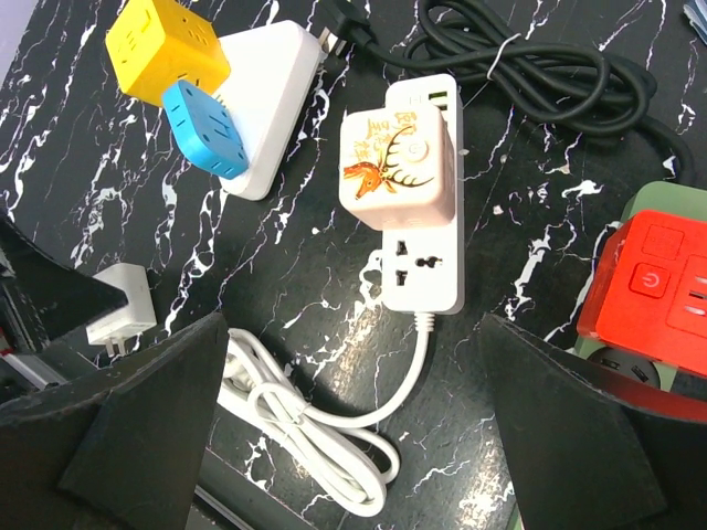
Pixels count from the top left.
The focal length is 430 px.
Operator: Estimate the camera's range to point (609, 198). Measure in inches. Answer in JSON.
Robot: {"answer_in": 10.6}
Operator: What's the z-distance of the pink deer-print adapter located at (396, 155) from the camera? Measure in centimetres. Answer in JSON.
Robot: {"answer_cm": 22.7}
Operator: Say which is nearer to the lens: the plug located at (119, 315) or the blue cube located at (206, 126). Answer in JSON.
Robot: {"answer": "blue cube"}
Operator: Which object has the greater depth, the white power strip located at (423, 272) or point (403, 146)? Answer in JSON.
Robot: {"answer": "white power strip located at (423, 272)"}
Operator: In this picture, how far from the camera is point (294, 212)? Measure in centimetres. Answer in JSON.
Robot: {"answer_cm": 34.8}
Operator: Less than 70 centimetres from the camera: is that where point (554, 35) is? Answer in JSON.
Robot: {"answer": true}
